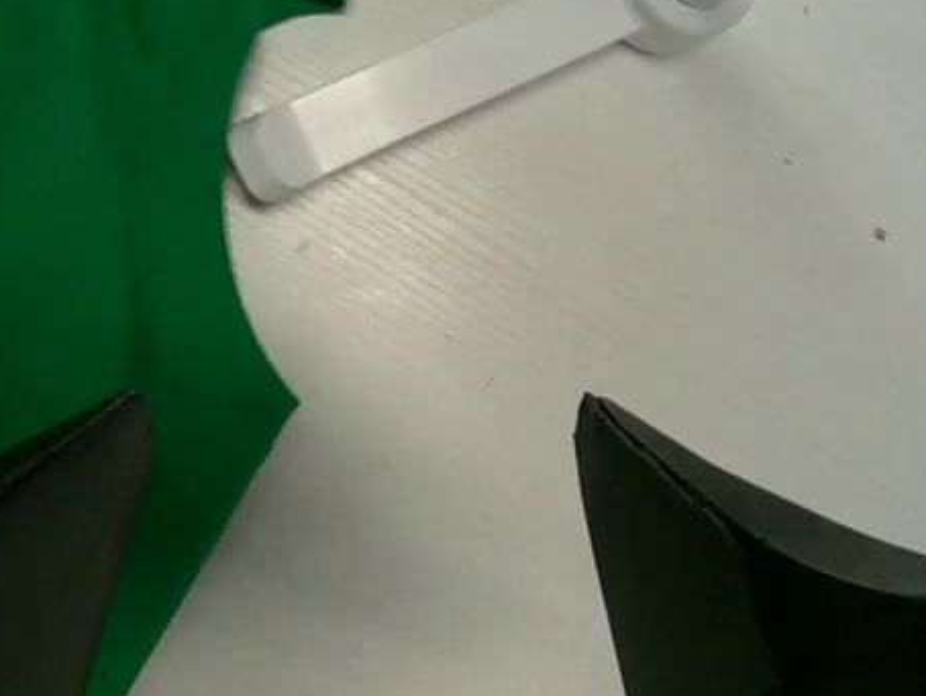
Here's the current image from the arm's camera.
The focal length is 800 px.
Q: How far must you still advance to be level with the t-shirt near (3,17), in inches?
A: 6.2 inches
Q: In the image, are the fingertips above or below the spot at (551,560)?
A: above
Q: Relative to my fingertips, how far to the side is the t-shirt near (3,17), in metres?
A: 0.123 metres to the left
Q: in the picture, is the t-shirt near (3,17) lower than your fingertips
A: no
